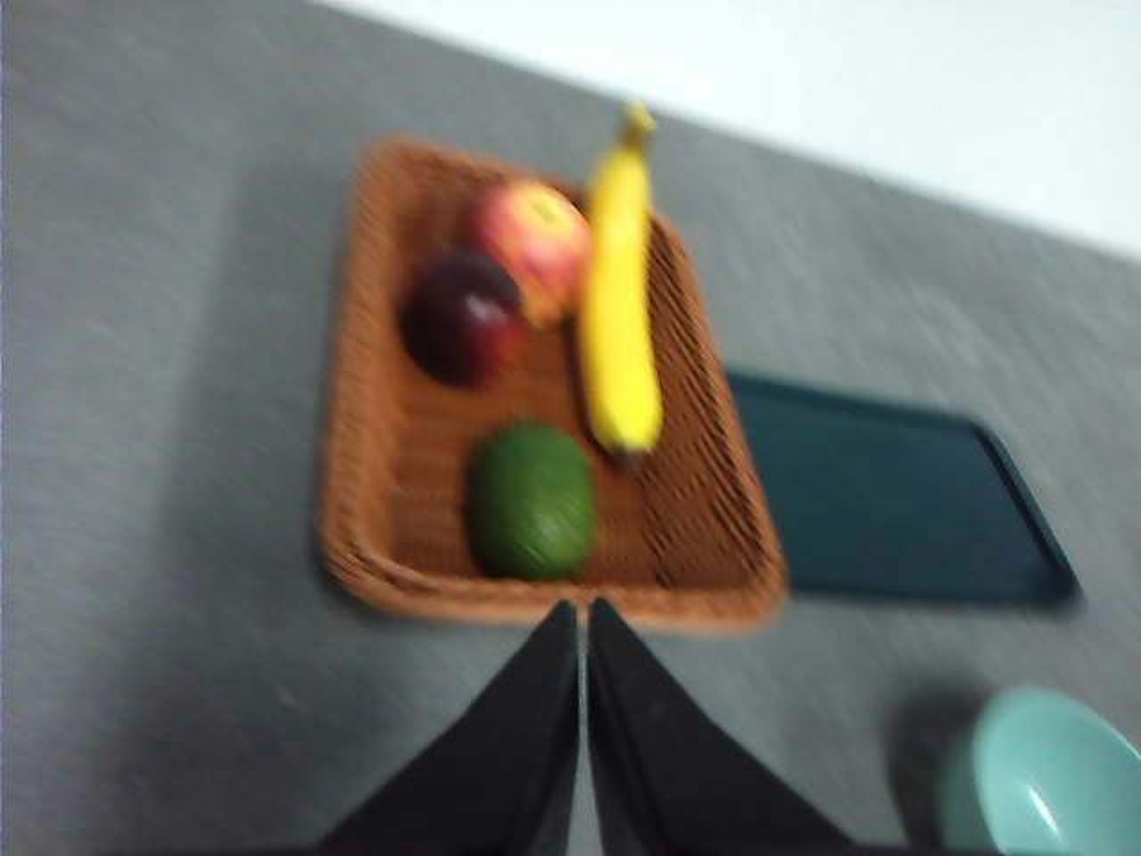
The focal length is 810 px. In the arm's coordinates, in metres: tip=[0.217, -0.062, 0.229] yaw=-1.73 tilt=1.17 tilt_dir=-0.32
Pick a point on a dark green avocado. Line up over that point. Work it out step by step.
Dark green avocado: at (532, 502)
Going straight down, the gripper lands: below the picture
Gap right in the picture ~ 0.030 m
Gap up in the picture ~ 0.146 m
Picture right, in the arm's axes = (cos(yaw), sin(yaw)) = (cos(-1.73), sin(-1.73)) = (-0.159, -0.987)
Picture up, in the arm's axes = (-sin(yaw), cos(yaw)) = (0.987, -0.159)
Move = gap right * picture right + gap up * picture up = 0.030 * (-0.159, -0.987) + 0.146 * (0.987, -0.159) = (0.139, -0.053) m
New position = tip + move = (0.217, -0.062) + (0.139, -0.053) = (0.356, -0.115) m
Length of the move = sqrt(0.139**2 + (-0.053)**2) = 0.149 m
Lined up to begin with (within 0.02 m)? 0.149 >= 0.02, so no
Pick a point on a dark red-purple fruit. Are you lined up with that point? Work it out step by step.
Dark red-purple fruit: at (460, 316)
Going straight down, the gripper lands: below the picture
Gap right in the picture ~ -0.012 m
Gap up in the picture ~ 0.242 m
Picture right, in the arm's axes = (cos(yaw), sin(yaw)) = (cos(-1.73), sin(-1.73)) = (-0.159, -0.987)
Picture up, in the arm's axes = (-sin(yaw), cos(yaw)) = (0.987, -0.159)
Move = gap right * picture right + gap up * picture up = -0.012 * (-0.159, -0.987) + 0.242 * (0.987, -0.159) = (0.241, -0.027) m
New position = tip + move = (0.217, -0.062) + (0.241, -0.027) = (0.458, -0.089) m
Length of the move = sqrt(0.241**2 + (-0.027)**2) = 0.243 m
Lined up (within 0.02 m)? 0.243 >= 0.02, so no
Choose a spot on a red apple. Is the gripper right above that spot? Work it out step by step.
Red apple: at (532, 241)
Going straight down, the gripper lands: below the picture
Gap right in the picture ~ 0.016 m
Gap up in the picture ~ 0.299 m
Picture right, in the arm's axes = (cos(yaw), sin(yaw)) = (cos(-1.73), sin(-1.73)) = (-0.159, -0.987)
Picture up, in the arm's axes = (-sin(yaw), cos(yaw)) = (0.987, -0.159)
Move = gap right * picture right + gap up * picture up = 0.016 * (-0.159, -0.987) + 0.299 * (0.987, -0.159) = (0.293, -0.063) m
New position = tip + move = (0.217, -0.062) + (0.293, -0.063) = (0.510, -0.125) m
Length of the move = sqrt(0.293**2 + (-0.063)**2) = 0.300 m
Lined up (within 0.02 m)? 0.300 >= 0.02, so no
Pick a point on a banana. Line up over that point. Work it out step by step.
Banana: at (619, 288)
Going straight down, the gripper lands: below the picture
Gap right in the picture ~ 0.072 m
Gap up in the picture ~ 0.307 m
Picture right, in the arm's axes = (cos(yaw), sin(yaw)) = (cos(-1.73), sin(-1.73)) = (-0.159, -0.987)
Picture up, in the arm's axes = (-sin(yaw), cos(yaw)) = (0.987, -0.159)
Move = gap right * picture right + gap up * picture up = 0.072 * (-0.159, -0.987) + 0.307 * (0.987, -0.159) = (0.292, -0.120) m
New position = tip + move = (0.217, -0.062) + (0.292, -0.120) = (0.509, -0.182) m
Length of the move = sqrt(0.292**2 + (-0.120)**2) = 0.316 m
Lined up to begin with (within 0.02 m)? 0.316 >= 0.02, so no
